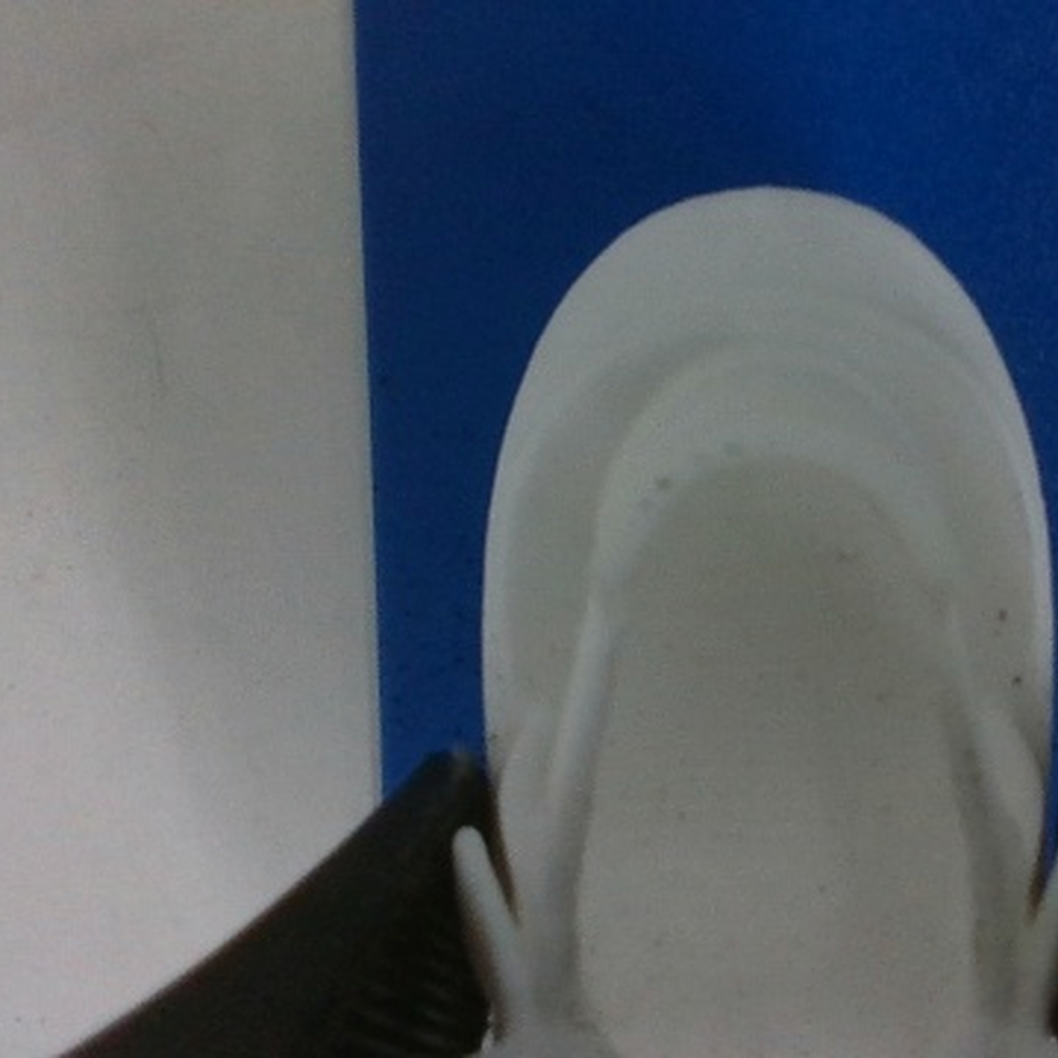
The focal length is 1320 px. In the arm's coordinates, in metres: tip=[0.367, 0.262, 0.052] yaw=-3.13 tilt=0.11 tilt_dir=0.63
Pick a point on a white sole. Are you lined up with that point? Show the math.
White sole: pixel (765, 615)
Spot straight below the gripper: (756, 894)
Gap right in the image ≈ 0.001 m
Gap up in the image ≈ 0.030 m
Image right, in the arm's axes = (cos(yaw), sin(yaw)) = (cos(-3.13), sin(-3.13)) = (-1.000, -0.012)
Image up, in the arm's axes = (-sin(yaw), cos(yaw)) = (0.012, -1.000)
Move = gap right × image right + gap up × image up = 0.001 × (-1.000, -0.012) + 0.030 × (0.012, -1.000) = (-0.001, -0.030) m
Goal = tip + move = (0.367, 0.262) + (-0.001, -0.030) = (0.366, 0.232) m
Distance to move = √((-0.001)² + (-0.030)²) = 0.030 m
Lined up (within 0.02 m)? 0.030 ≥ 0.02, so no
